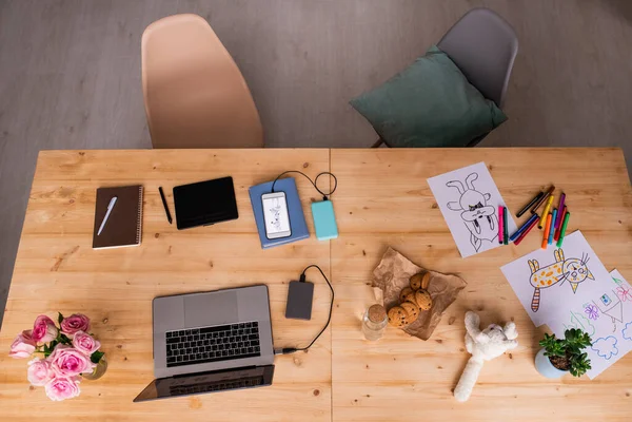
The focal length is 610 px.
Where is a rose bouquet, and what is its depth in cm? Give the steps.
Pixel: (58, 353)
Endpoints: (59, 313), (62, 399)
Apparent size = √((62 - 59)² + (399 - 313)²) = 86 px
True size ≈ 22.5 cm
Distance = focal length × true size / apparent size = 610 × 22.5 / 86 = 159.6 cm
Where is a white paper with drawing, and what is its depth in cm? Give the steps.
Pixel: (556, 279)
Endpoints: (516, 294), (600, 262)
Apparent size = √((600 - 516)² + (294 - 262)²) = 90 px
True size ≈ 27.8 cm
Distance = focal length × true size / apparent size = 610 × 27.8 / 90 = 188.4 cm
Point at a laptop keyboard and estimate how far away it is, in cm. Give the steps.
Pixel: (212, 344)
Endpoints: (166, 350), (258, 338)
Apparent size = √((258 - 166)² + (350 - 338)²) = 93 px
True size ≈ 27.2 cm
Distance = focal length × true size / apparent size = 610 × 27.2 / 93 = 178.4 cm
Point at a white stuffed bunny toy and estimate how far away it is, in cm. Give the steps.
Pixel: (482, 350)
Endpoints: (456, 399), (496, 325)
Apparent size = √((496 - 456)² + (399 - 325)²) = 84 px
True size ≈ 23.7 cm
Distance = focal length × true size / apparent size = 610 × 23.7 / 84 = 172.1 cm
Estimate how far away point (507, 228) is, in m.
1.94
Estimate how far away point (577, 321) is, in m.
1.84
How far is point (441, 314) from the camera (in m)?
1.83
